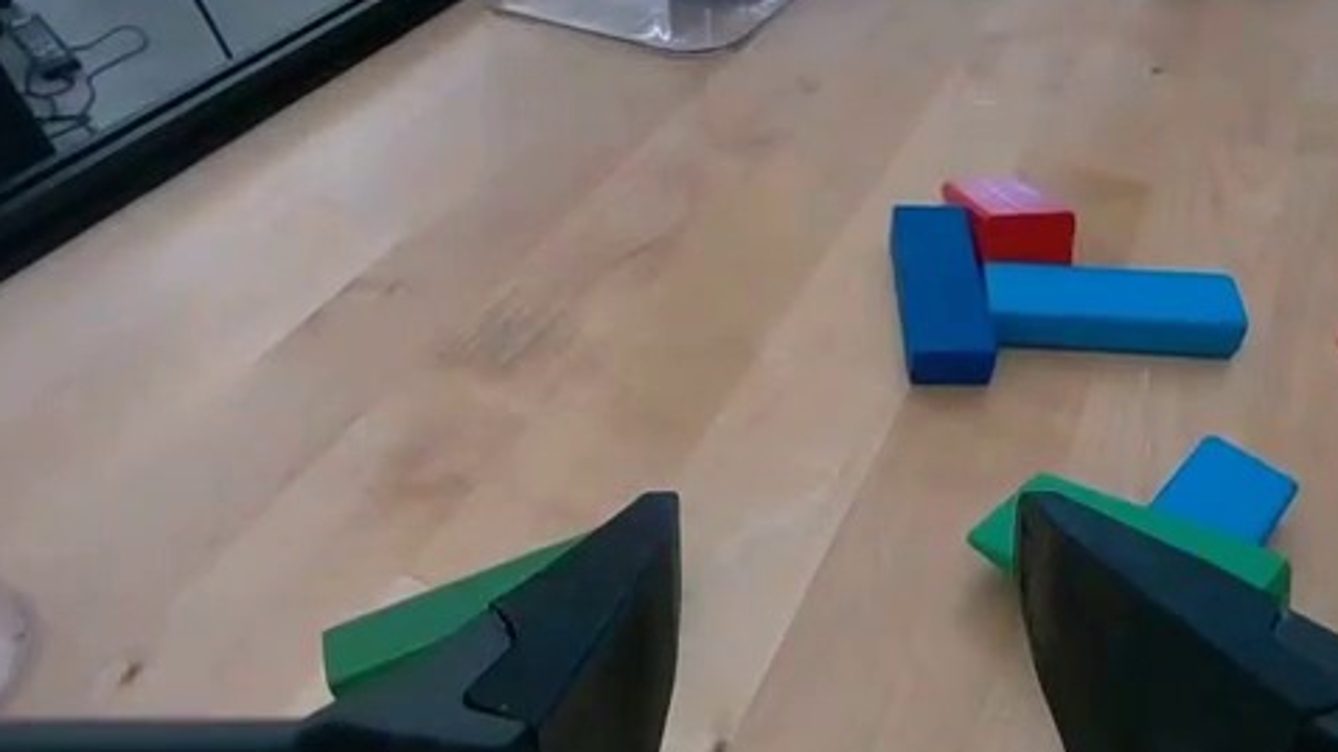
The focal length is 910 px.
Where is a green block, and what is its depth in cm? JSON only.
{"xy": [377, 641], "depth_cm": 18.8}
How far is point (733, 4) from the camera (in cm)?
45.2
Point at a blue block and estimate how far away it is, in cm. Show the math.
Pixel: (1064, 307)
Opposite edges: (992, 303), (1247, 317)
Size in the image = √((1247 - 992)² + (317 - 303)²) = 255 px
Actual size ≈ 7.4 cm
Depth = focal length · actual size / size in the image = 910 · 7.4 / 255 = 26.4 cm
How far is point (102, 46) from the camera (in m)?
2.49
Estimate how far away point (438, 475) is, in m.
0.25
